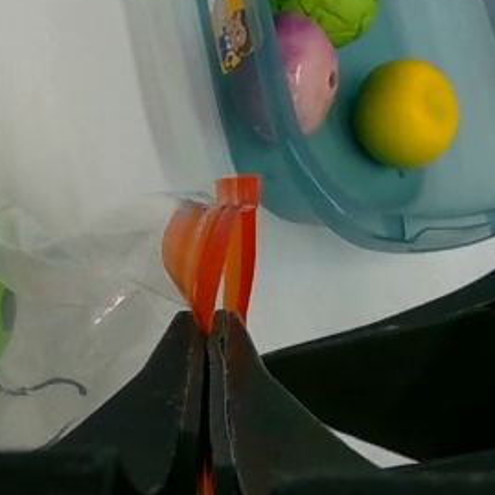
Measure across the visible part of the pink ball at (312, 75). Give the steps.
Real size ~ 6.4 cm
Edge pixels: (300, 15), (323, 123)
Size in the image = sqrt((323 - 300)**2 + (123 - 15)**2) = 110 px
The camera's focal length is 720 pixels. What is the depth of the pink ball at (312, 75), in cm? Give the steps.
Distance = focal length * real size / size in the image = 720 * 6.4 / 110 = 41.9 cm
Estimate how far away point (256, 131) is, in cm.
41.2
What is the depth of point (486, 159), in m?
0.52
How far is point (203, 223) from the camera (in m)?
0.14
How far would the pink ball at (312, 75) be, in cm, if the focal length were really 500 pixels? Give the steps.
Distance = focal length * real size / size in the image = 500 * 6.4 / 110 = 29.1 cm
